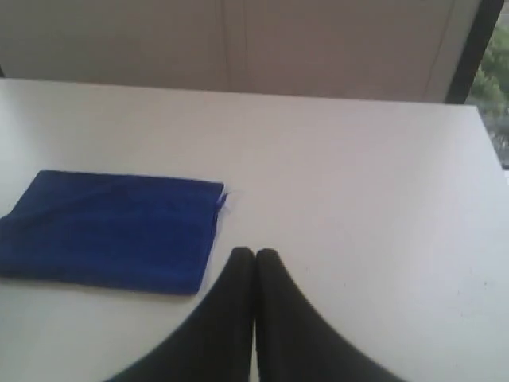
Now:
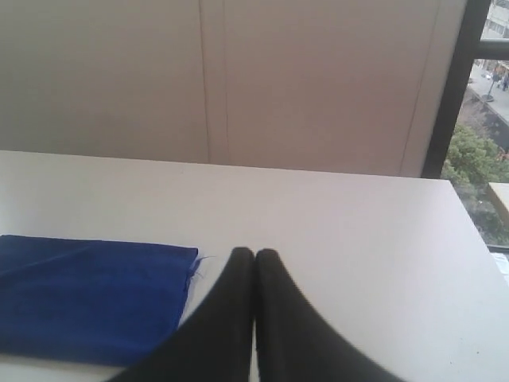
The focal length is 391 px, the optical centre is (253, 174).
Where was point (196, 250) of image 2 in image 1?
[221, 185]
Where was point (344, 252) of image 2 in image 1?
[365, 185]
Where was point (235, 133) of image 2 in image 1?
[255, 51]
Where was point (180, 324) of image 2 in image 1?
[211, 254]
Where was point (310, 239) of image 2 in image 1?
[331, 172]
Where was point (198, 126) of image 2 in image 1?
[216, 44]
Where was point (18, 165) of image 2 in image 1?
[42, 97]
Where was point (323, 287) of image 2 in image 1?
[343, 220]
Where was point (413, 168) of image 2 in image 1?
[442, 83]
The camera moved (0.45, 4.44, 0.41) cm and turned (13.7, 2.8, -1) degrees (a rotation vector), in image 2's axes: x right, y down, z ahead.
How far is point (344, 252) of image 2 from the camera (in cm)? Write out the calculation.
Match in image 1: (365, 185)
Lens distortion: small
Without the rotation = (365, 185) rotated by (-13.7, -2.8, 1) degrees = (347, 282)
Shift in y = 282 - 252 = 30 px
Pixels from centre = 282 - 174 = 108 px
Depth = (focal length · move down - pixels from centre · move ahead) / shift = (391 · 4.44 - 108 · 0.41) / 30 = (1736.04 - 44.28) / 30 = 1691.76 / 30 = 56.4 cm
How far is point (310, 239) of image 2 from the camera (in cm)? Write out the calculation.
Match in image 1: (331, 172)
Lens distortion: small
Without the rotation = (331, 172) rotated by (-13.7, -2.8, 1) degrees = (312, 268)
Shift in y = 268 - 239 = 29 px
Pixels from centre = 268 - 174 = 94 px
Depth = (focal length · move down - pixels from centre · move ahead) / shift = (391 · 4.44 - 94 · 0.41) / 29 = (1736.04 - 38.54) / 29 = 1697.5 / 29 = 58.5 cm
